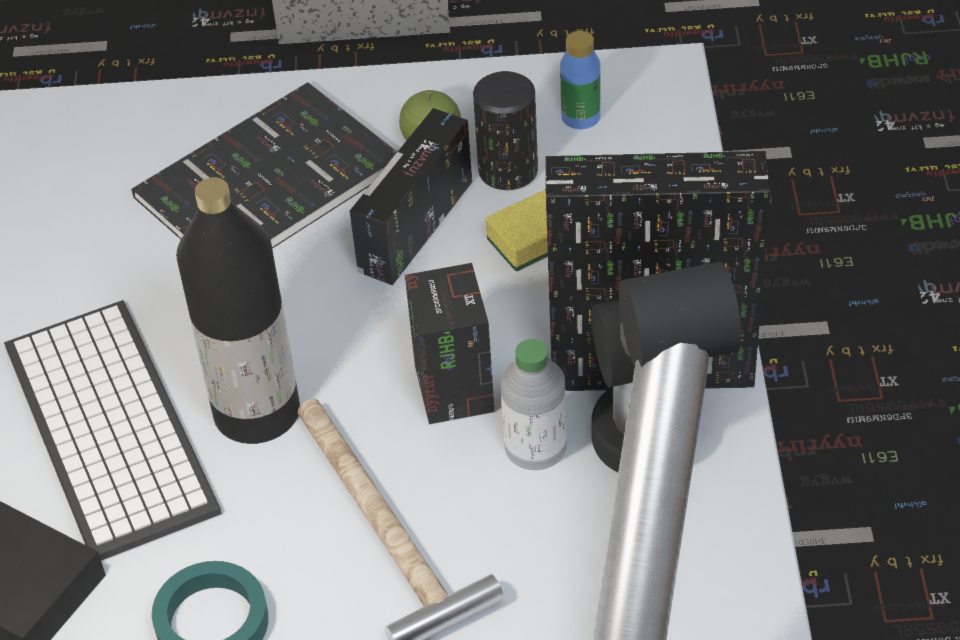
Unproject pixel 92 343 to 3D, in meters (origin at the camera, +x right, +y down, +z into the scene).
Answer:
(-0.397, 0.024, 2.119)

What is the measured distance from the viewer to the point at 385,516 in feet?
6.384

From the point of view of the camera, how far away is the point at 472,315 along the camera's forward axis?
195.9 centimetres

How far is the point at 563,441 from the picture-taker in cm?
199.9

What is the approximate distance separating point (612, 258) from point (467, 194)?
0.373 metres

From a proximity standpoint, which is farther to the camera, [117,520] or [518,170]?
[518,170]

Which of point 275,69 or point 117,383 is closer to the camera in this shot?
point 117,383

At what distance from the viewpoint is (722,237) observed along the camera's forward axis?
189.9 centimetres

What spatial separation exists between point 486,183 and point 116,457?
52.0 cm

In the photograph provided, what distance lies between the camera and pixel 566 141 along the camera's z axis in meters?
2.308

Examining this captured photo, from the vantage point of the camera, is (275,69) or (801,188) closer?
(801,188)

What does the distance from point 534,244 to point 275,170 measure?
1.035ft

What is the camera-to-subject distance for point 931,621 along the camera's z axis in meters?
2.698

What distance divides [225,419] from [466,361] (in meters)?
0.246

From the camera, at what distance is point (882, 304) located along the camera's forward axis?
306.6 centimetres

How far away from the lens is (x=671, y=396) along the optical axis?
1701 millimetres

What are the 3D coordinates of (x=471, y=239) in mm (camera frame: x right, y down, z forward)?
(-9, -86, 2215)
